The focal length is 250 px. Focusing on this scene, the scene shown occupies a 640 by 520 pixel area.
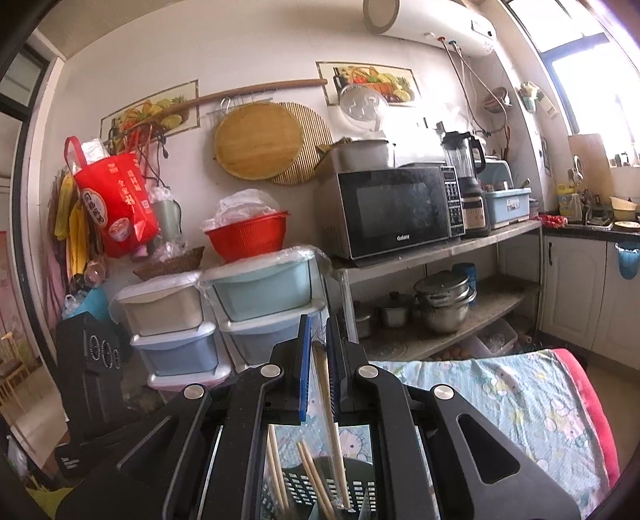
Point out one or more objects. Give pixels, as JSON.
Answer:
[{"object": "perforated utensil basket", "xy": [304, 492]}]

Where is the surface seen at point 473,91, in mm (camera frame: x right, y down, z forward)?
(1041, -1149, 1087)

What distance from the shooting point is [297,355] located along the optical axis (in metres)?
0.090

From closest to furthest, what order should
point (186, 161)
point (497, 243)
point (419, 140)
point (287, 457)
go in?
point (287, 457) < point (186, 161) < point (419, 140) < point (497, 243)

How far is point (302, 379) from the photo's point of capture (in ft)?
0.254

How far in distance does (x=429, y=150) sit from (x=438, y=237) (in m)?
0.628

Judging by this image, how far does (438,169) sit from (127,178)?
1146mm

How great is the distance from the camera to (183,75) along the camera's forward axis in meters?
0.807

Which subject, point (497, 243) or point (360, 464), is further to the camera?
point (497, 243)

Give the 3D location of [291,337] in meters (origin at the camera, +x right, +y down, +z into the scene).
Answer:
(-0.078, 0.220, 0.706)

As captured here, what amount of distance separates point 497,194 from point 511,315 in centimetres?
69.3

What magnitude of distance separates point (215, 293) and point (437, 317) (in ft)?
2.547

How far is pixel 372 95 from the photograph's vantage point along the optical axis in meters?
0.937

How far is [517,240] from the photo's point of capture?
1.083 metres

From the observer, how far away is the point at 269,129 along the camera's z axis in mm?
906

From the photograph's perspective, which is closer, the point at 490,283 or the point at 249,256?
the point at 249,256

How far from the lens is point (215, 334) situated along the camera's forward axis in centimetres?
73.3

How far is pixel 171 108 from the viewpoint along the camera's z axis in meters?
0.816
